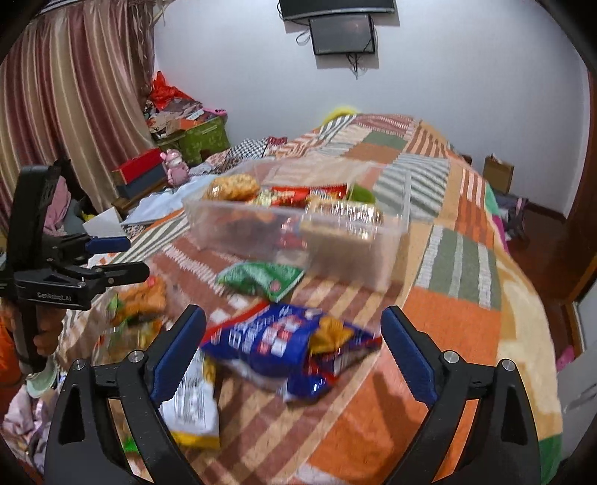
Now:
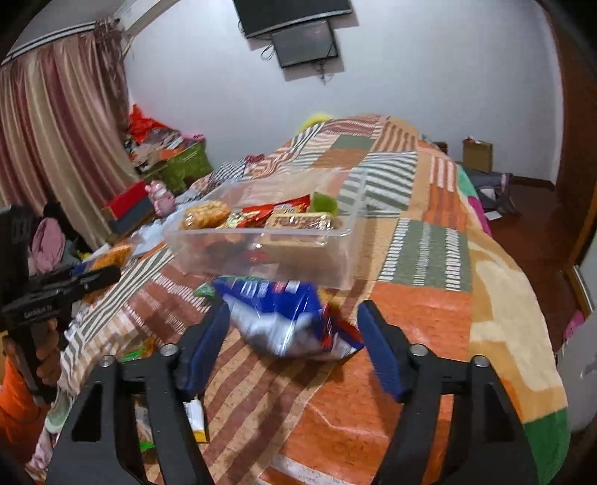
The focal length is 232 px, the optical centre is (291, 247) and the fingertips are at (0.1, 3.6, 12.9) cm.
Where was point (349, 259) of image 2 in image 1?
[387, 259]
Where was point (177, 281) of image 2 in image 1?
[191, 255]
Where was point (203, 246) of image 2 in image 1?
[227, 221]
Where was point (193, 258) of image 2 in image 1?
[212, 232]
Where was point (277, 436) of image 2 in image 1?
[307, 444]
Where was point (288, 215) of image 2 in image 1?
[331, 201]
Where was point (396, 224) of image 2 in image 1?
[430, 230]
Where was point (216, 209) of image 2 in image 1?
[246, 183]
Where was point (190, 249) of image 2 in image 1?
[210, 222]
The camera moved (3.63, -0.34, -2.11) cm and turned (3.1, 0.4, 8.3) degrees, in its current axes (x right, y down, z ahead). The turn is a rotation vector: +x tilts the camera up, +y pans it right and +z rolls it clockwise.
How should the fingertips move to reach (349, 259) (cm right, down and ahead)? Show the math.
In image 1: (387, 259)
Lens distortion: too large to triangulate
Depth by eye ≈ 20.4 cm
Right of the camera = (x - centre x) × depth / focal length = (349 - 291) × 20.4 / 232 = 5.1 cm
Down from the camera = (y - centre y) × depth / focal length = (259 - 247) × 20.4 / 232 = 1.1 cm
From the fingertips = (right, down, depth) - fingertips = (5.1, 1.1, 20.4) - (0.1, 3.6, 12.9) = (5.0, -2.5, 7.5) cm
Between the fingers? no
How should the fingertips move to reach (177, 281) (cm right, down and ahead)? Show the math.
In image 1: (191, 255)
Lens distortion: too large to triangulate
Depth by eye ≈ 32.0 cm
Right of the camera ≈ -17.4 cm
Down from the camera ≈ 5.1 cm
From the fingertips = (right, down, depth) - fingertips = (-17.4, 5.1, 32.0) - (0.1, 3.6, 12.9) = (-17.5, 1.5, 19.1) cm
Between the fingers? no
